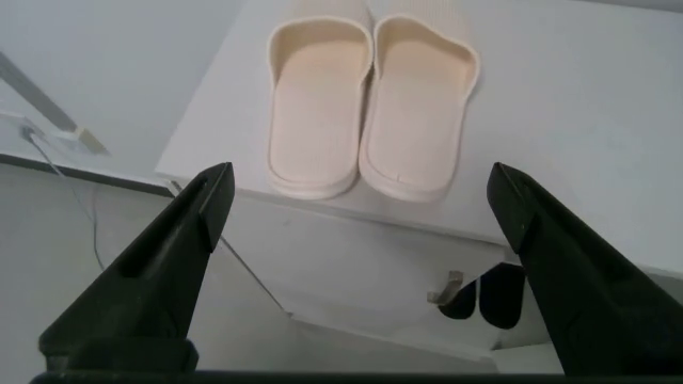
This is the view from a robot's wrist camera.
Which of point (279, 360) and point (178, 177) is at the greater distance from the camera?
point (279, 360)

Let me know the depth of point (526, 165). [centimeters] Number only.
28.4

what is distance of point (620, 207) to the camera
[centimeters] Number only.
26.8

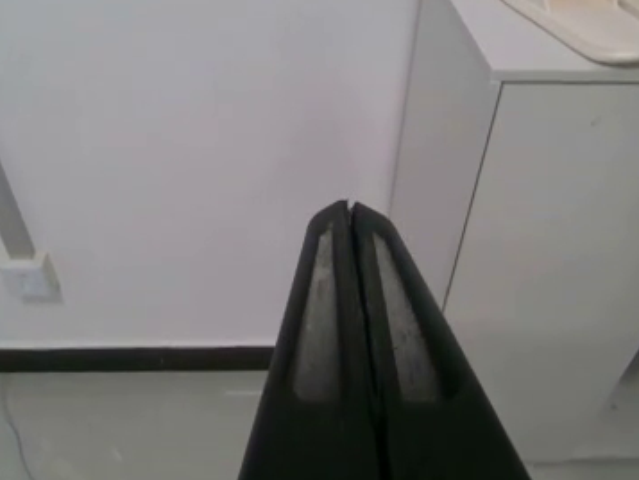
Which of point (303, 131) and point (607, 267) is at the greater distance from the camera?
point (303, 131)

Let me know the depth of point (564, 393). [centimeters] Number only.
64.9

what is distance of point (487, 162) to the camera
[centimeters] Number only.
42.1

